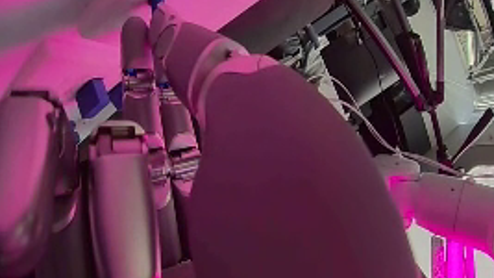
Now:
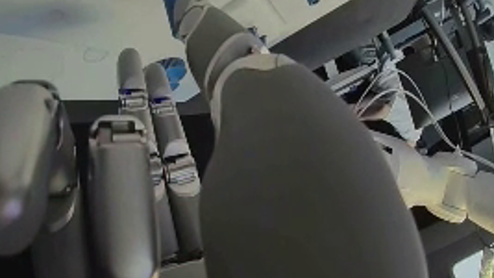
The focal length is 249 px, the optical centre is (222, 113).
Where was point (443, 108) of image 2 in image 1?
[371, 88]
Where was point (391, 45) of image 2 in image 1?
[314, 34]
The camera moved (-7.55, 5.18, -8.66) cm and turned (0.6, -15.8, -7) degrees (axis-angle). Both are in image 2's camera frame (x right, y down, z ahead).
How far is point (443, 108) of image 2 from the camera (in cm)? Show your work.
Same point in image 1: (371, 88)
Lens distortion: too large to triangulate
Depth ≈ 108.1 cm
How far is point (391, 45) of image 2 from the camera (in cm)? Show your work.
Same point in image 1: (314, 34)
Lens distortion: too large to triangulate
Depth ≈ 112.3 cm
